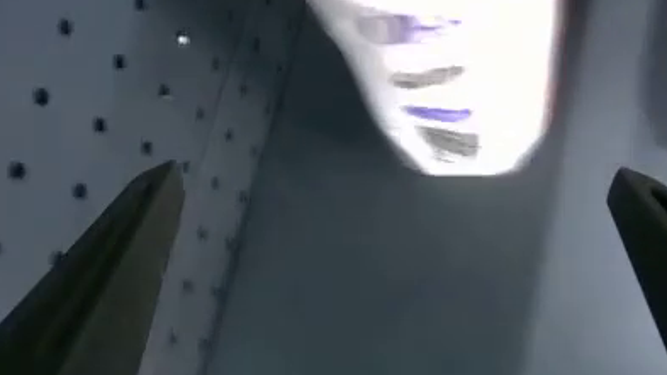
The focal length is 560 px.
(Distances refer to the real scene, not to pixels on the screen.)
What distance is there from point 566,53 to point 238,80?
0.523 feet

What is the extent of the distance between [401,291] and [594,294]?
8.5 centimetres

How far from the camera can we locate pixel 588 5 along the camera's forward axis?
0.27 m

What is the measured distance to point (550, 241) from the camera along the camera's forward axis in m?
0.24

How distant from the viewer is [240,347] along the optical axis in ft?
0.93

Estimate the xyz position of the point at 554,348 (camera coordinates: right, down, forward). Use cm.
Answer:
(9.4, 6.9, 23.1)

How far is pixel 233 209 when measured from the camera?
0.29 m

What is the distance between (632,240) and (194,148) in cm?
19.1

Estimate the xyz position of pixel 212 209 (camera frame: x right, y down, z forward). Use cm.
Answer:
(-5.8, 1.1, 27.3)

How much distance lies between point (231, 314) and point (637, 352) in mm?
189

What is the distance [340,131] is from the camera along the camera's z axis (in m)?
0.30

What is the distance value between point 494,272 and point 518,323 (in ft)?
0.08

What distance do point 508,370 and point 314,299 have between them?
0.10m

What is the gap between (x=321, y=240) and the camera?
0.28 meters

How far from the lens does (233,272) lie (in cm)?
29.3

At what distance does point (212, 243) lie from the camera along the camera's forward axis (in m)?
0.28

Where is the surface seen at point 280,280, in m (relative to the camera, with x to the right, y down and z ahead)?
(-0.027, 0.048, 0.286)

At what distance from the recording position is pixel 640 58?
25.3cm
